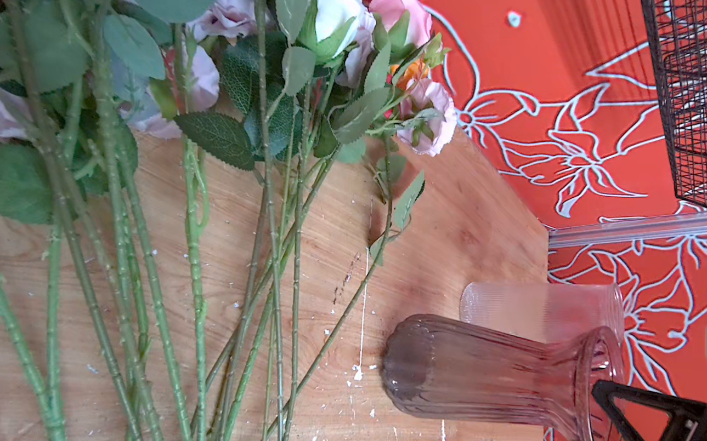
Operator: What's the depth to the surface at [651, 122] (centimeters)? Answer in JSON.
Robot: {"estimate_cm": 49.4}
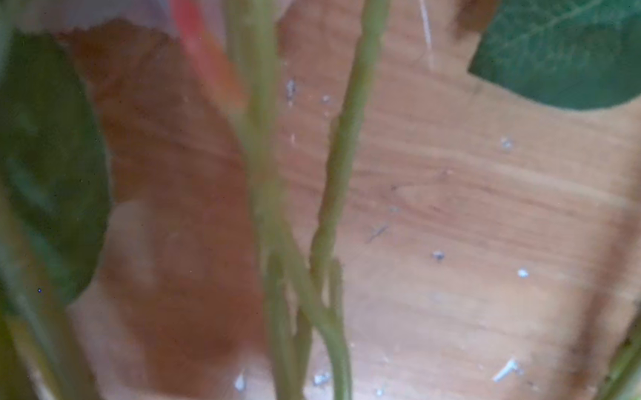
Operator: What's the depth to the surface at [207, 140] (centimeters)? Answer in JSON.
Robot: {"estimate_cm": 9.8}
